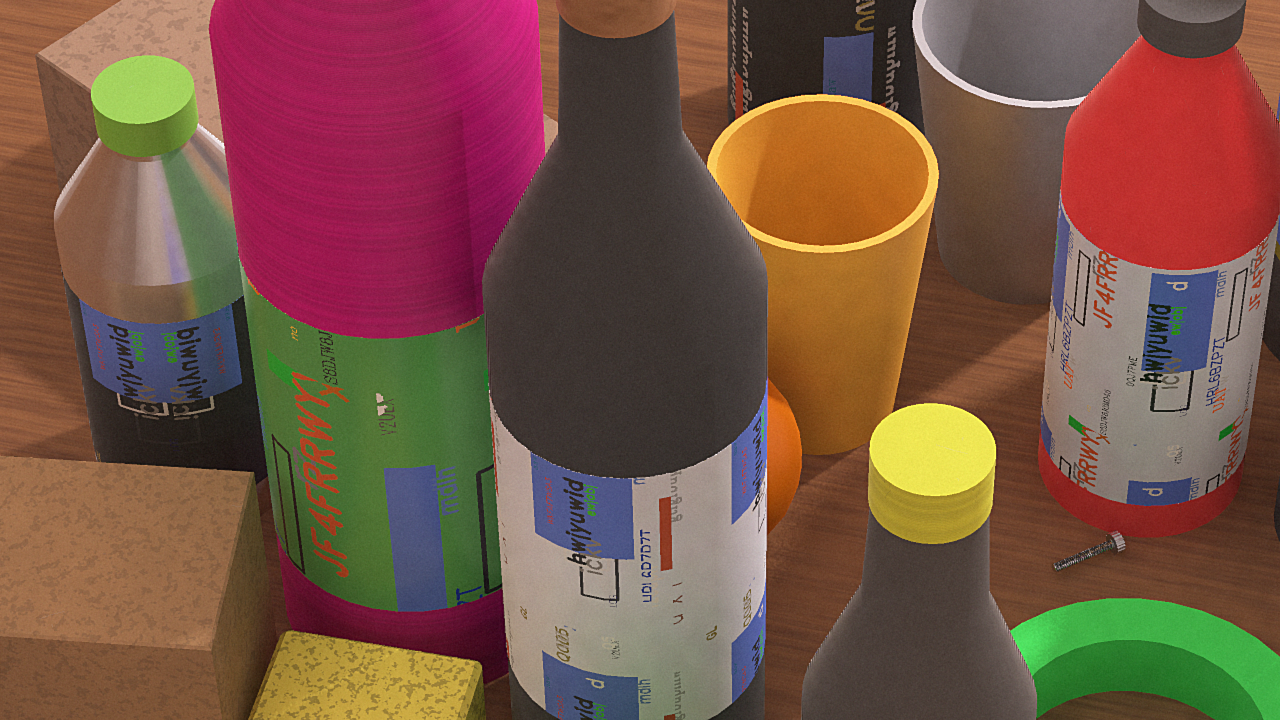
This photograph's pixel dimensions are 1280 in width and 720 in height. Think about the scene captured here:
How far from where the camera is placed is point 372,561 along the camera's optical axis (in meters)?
1.088

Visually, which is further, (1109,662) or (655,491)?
(1109,662)

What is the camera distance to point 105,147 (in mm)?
1095

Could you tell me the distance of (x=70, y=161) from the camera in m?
1.264

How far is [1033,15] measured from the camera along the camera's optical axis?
4.047 ft

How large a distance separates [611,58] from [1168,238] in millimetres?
232

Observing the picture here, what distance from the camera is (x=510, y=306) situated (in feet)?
3.188

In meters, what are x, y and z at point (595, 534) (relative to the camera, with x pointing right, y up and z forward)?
(-0.012, -0.047, 1.006)

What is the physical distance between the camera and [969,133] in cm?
118.5

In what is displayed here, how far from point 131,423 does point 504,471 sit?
6.87 inches

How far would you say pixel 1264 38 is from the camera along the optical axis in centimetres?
133.5

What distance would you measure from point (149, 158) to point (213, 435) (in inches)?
4.02

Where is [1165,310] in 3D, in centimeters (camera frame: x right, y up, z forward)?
(15.5, 1.5, 109.8)

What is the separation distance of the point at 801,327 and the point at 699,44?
0.720 ft

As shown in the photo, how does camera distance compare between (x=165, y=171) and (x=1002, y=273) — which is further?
(x=1002, y=273)

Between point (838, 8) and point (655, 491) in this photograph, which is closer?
point (655, 491)

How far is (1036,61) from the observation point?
1245 mm
